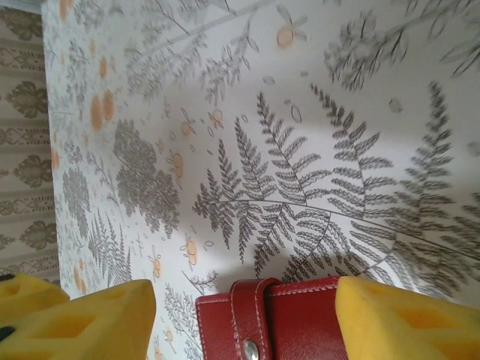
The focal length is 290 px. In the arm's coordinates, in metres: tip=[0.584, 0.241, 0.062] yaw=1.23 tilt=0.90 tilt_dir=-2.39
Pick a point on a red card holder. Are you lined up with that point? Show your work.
Red card holder: at (267, 319)
Spot straight below the gripper: (321, 259)
Offset right in the image ≈ -0.020 m
Offset up in the image ≈ -0.029 m
Image right, in the arm's axes = (cos(yaw), sin(yaw)) = (cos(1.23), sin(1.23)) = (0.334, 0.942)
Image up, in the arm's axes = (-sin(yaw), cos(yaw)) = (-0.942, 0.334)
Move = offset right · image right + offset up · image up = -0.020 · (0.334, 0.942) + (-0.029) · (-0.942, 0.334) = (0.021, -0.029) m
Goal = tip + move = (0.584, 0.241) + (0.021, -0.029) = (0.605, 0.212) m
Distance to move = √(0.021² + (-0.029)²) = 0.036 m
Lined up (within 0.02 m)? 0.036 ≥ 0.02, so no
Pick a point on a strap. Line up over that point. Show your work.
Strap: at (247, 303)
Spot straight below the gripper: (321, 259)
Offset right in the image ≈ -0.026 m
Offset up in the image ≈ -0.023 m
Image right, in the arm's axes = (cos(yaw), sin(yaw)) = (cos(1.23), sin(1.23)) = (0.334, 0.942)
Image up, in the arm's axes = (-sin(yaw), cos(yaw)) = (-0.942, 0.334)
Move = offset right · image right + offset up · image up = -0.026 · (0.334, 0.942) + (-0.023) · (-0.942, 0.334) = (0.013, -0.032) m
Goal = tip + move = (0.584, 0.241) + (0.013, -0.032) = (0.597, 0.209) m
Distance to move = √(0.013² + (-0.032)²) = 0.035 m
Lined up before moving (within 0.02 m)? 0.035 ≥ 0.02, so no
